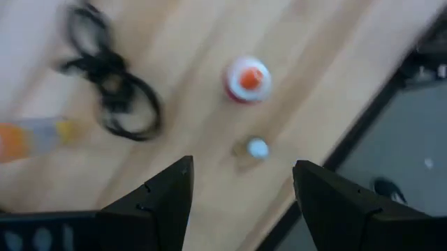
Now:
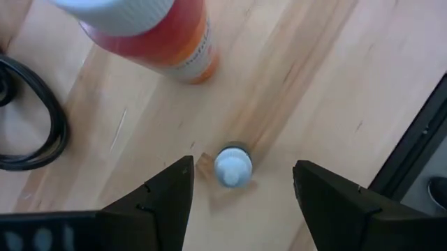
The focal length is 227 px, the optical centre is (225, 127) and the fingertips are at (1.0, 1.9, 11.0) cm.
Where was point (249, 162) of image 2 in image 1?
[266, 146]
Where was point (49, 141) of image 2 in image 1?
[151, 128]
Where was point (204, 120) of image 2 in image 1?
[241, 123]
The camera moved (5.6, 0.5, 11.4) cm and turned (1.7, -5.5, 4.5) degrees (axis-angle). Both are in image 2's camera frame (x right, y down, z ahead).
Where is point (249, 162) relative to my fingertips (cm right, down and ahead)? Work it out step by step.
In image 1: (266, 146)
Lens distortion: small
Corrected for the turn = (266, 146) rotated by (-1.7, 5.5, -4.5) degrees = (291, 149)
Parallax in x = 291 − 249 = 42 px
Pixels from centre = 291 − 225 = 66 px
Depth = (focal length × move right − pixels from centre × move ahead) / parallax = (227 × 5.6 − 66 × 11.4) / 42 = (1271.2 − 752.4) / 42 = 518.8 / 42 = 12.4 cm
Right of the camera = (x − centre x) × depth / focal length = (249 − 225) × 12.4 / 227 = 1.3 cm
Down from the camera = (y − centre y) × depth / focal length = (162 − 127) × 12.4 / 227 = 1.9 cm
From the fingertips = (right, down, depth) − fingertips = (1.3, 1.9, 12.4) − (1.0, 1.9, 11.0) = (0.3, 0.0, 1.4) cm
Between the fingers? maybe
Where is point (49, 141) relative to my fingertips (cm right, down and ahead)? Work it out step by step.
In image 1: (151, 128)
Lens distortion: small
Corrected for the turn = (151, 128) rotated by (-1.7, 5.5, -4.5) degrees = (175, 139)
Parallax in x = 175 − 49 = 126 px
Pixels from centre = 175 − 225 = -50 px
Depth = (focal length × move right − pixels from centre × move ahead) / parallax = (227 × 5.6 − (-50) × 11.4) / 126 = (1271.2 − (-570)) / 126 = 1841.2 / 126 = 14.6 cm
Right of the camera ≈ -11.5 cm
Down from the camera ≈ 0.9 cm
From the fingertips = (right, down, depth) − fingertips = (-11.5, 0.9, 14.6) − (1.0, 1.9, 11.0) = (-12.5, -1.0, 3.6) cm
Between the fingers? no
